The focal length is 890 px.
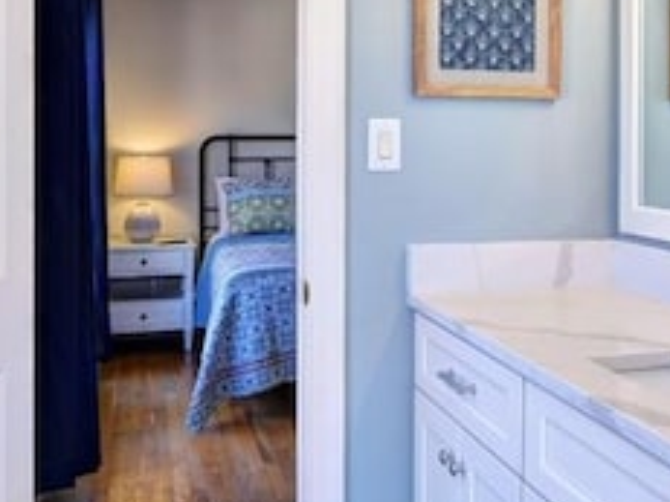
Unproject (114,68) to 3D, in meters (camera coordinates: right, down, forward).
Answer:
(-1.36, -1.15, 5.78)

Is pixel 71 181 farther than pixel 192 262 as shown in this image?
No

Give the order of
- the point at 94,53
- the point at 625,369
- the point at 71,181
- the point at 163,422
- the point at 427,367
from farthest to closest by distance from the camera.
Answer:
the point at 94,53, the point at 163,422, the point at 71,181, the point at 427,367, the point at 625,369

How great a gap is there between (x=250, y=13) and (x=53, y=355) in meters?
3.49

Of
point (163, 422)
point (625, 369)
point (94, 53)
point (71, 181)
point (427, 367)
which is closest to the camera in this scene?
point (625, 369)

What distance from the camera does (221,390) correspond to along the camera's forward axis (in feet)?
12.6

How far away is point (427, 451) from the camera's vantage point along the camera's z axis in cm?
192

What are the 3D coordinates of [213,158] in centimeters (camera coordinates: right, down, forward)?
(-77, -61, 595)

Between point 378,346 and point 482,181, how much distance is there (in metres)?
0.45

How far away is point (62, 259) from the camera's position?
2.99m

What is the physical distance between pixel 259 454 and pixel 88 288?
1.00 meters

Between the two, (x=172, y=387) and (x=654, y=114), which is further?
(x=172, y=387)

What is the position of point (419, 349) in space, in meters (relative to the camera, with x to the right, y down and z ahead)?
(0.19, 0.22, 1.99)

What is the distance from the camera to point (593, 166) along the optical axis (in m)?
2.11

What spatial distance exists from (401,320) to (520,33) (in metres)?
0.72

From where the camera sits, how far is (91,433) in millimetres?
3207

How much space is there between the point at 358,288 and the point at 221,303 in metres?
1.95

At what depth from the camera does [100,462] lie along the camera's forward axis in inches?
134

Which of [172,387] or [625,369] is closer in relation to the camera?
[625,369]

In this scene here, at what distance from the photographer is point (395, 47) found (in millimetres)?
1979

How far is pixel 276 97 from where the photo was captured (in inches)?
236

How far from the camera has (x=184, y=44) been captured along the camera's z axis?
19.2 ft

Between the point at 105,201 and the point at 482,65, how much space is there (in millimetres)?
3945
